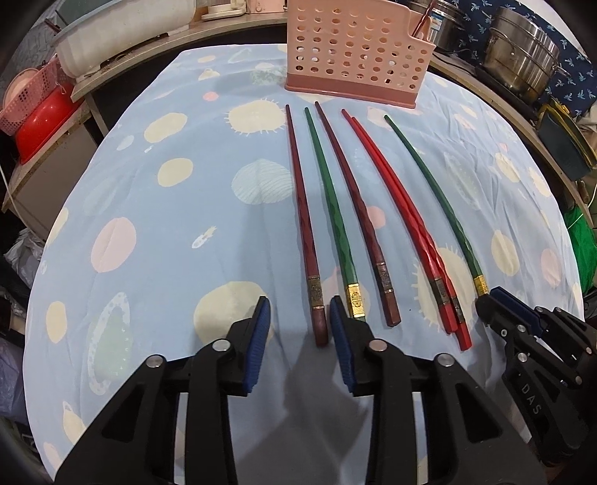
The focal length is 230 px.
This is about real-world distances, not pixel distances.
For the log: distance between point column 455, row 99 and point column 335, row 272? A rough figure will do.
41 cm
Work out how far point column 197, row 97 is from the camera's viewpoint. A rough figure will do.
23 cm
Depth comparison between point column 483, row 305 and point column 455, row 99: which is farther?
point column 455, row 99
Depth estimate for point column 326, row 61, please. A rough figure will do.
21 cm
Need depth of point column 356, row 110 from the camera. A rough figure will do.
23 cm
What's the distance from my viewpoint to point column 268, row 371? A rough figure will do.
11 cm
